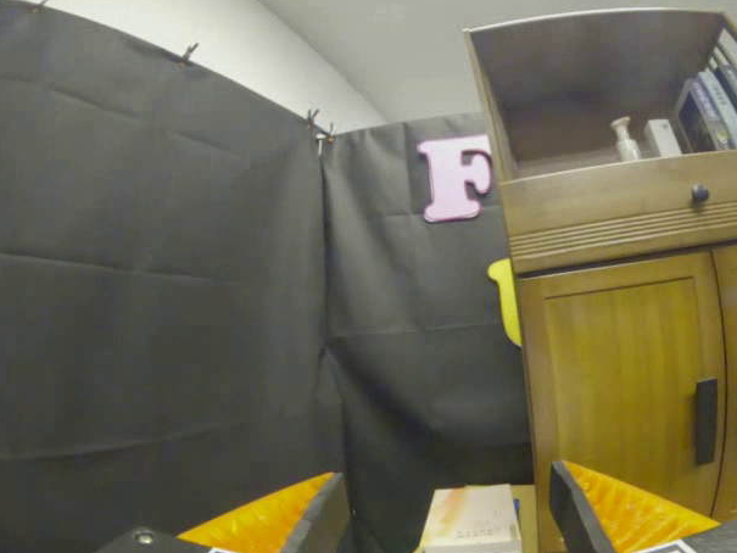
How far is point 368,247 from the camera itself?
43.77 inches

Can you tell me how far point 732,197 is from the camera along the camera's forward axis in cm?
36.2

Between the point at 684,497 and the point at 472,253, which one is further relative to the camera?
the point at 472,253

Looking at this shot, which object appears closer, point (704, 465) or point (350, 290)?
point (704, 465)

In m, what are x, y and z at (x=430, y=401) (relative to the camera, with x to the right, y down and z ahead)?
(0.158, 0.382, 0.988)

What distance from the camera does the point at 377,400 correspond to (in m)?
1.02

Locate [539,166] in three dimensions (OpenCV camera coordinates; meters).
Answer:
(0.388, -0.298, 0.811)

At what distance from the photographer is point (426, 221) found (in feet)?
3.56

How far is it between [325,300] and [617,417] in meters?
0.84

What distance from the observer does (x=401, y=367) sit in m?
1.02

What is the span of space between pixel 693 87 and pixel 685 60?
0.263 feet

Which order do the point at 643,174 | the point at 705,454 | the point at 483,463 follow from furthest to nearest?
the point at 483,463
the point at 643,174
the point at 705,454

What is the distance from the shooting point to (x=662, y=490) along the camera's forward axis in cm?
35.3

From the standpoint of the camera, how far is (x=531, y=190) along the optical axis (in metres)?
0.52

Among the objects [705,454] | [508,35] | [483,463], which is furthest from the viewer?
[483,463]

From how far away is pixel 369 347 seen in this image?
41.39 inches

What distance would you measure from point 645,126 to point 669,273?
0.57 m

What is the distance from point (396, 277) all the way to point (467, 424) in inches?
19.65

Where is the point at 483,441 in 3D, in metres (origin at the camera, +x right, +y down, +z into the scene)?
(0.292, 0.508, 0.929)

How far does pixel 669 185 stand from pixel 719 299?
198 millimetres

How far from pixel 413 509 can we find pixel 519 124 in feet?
4.07

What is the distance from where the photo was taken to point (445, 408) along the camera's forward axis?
975 millimetres

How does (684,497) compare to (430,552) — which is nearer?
(684,497)
